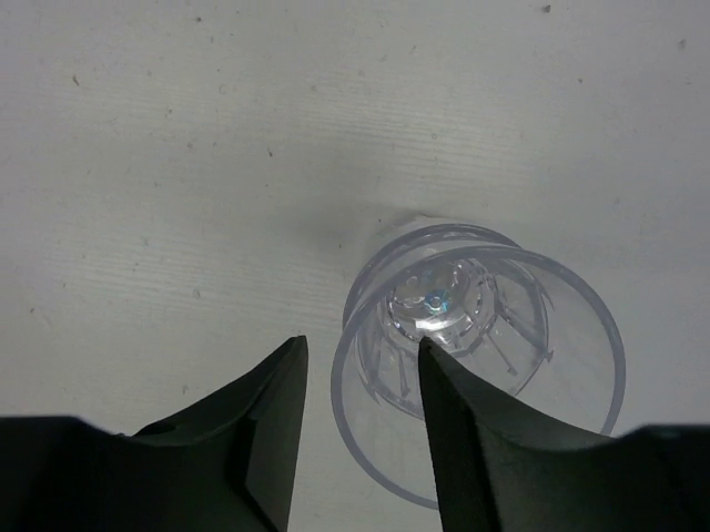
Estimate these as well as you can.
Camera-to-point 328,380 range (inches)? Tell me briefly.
Close to 11.0 inches.
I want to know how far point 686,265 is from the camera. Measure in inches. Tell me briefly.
Roughly 10.4 inches from the viewpoint.
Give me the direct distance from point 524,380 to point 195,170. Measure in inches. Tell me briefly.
About 9.3 inches, straight-line.
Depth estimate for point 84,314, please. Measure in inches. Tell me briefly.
That's 10.3 inches.
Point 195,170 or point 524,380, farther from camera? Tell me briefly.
Farther: point 524,380
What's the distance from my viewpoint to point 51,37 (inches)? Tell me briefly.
Depth: 8.7 inches.
